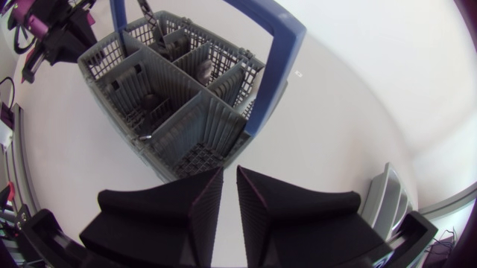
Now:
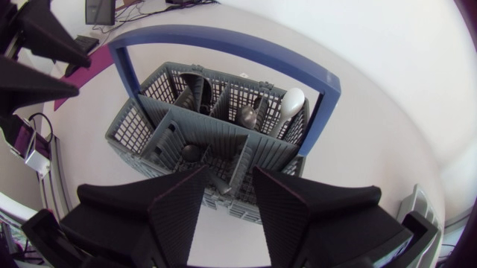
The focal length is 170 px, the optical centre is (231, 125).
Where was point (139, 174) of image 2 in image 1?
[91, 136]
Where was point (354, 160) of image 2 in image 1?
[319, 131]
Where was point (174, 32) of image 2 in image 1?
out of view
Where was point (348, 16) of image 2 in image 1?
out of view
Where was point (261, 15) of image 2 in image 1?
out of view
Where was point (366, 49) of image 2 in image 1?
[339, 30]
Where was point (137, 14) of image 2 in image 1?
out of view
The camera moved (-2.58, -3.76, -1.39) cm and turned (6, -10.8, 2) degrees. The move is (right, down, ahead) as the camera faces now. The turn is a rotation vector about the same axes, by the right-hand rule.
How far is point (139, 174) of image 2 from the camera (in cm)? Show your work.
In image 1: (91, 136)
Lens distortion: too large to triangulate
Depth ≈ 25.7 cm
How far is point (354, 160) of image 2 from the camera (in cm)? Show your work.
In image 1: (319, 131)
Lens distortion: too large to triangulate
Depth ≈ 27.8 cm
